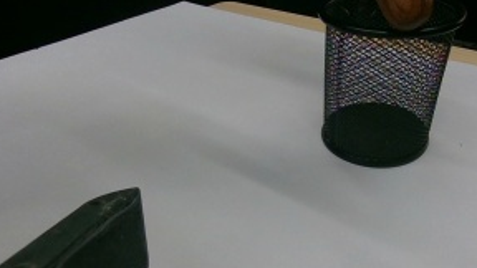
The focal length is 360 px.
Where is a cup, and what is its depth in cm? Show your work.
Pixel: (383, 80)
Opposite edges: (324, 73), (440, 84)
Size in the image = sqrt((440 - 324)^2 + (84 - 73)^2) = 117 px
Physical size: about 7.5 cm
Distance = focal length * physical size / size in the image = 360 * 7.5 / 117 = 23.1 cm
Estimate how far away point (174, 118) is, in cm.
32.0
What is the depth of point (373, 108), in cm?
23.1
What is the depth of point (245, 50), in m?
0.43
